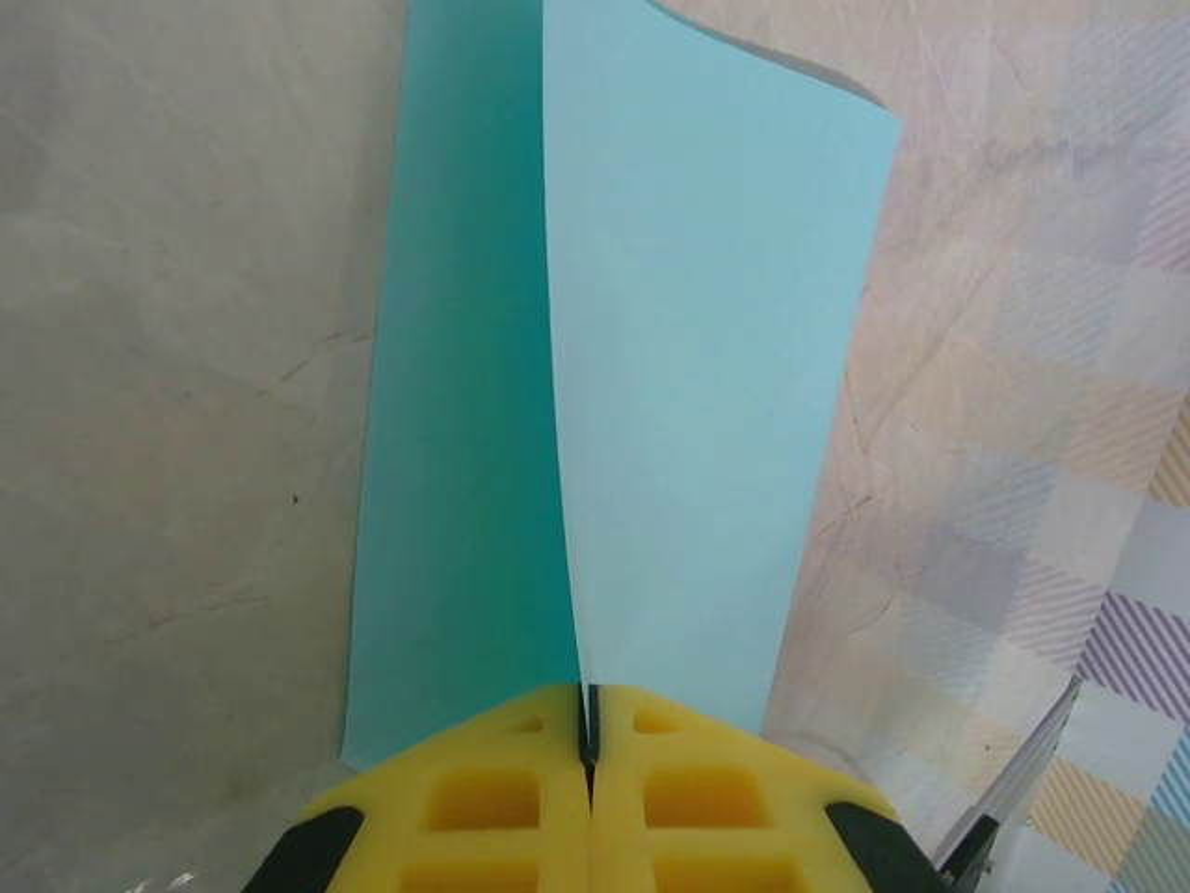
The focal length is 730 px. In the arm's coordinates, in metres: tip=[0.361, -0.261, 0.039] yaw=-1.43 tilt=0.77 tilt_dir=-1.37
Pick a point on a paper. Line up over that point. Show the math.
Paper: pixel (709, 186)
Going straight down, the gripper lands at: (500, 657)
Error right in the picture ≈ 0.038 m
Error up in the picture ≈ 0.062 m
Picture right, in the arm's axes = (cos(yaw), sin(yaw)) = (cos(-1.43), sin(-1.43)) = (0.140, -0.990)
Picture up, in the arm's axes = (-sin(yaw), cos(yaw)) = (0.990, 0.140)
Move = error right × picture right + error up × picture up = 0.038 × (0.140, -0.990) + 0.062 × (0.990, 0.140) = (0.067, -0.029) m
New position = tip + move = (0.361, -0.261) + (0.067, -0.029) = (0.428, -0.290) m
Length of the move = √(0.067² + (-0.029)²) = 0.073 m
Lined up before moving (within 0.02 m)? 0.073 ≥ 0.02, so no
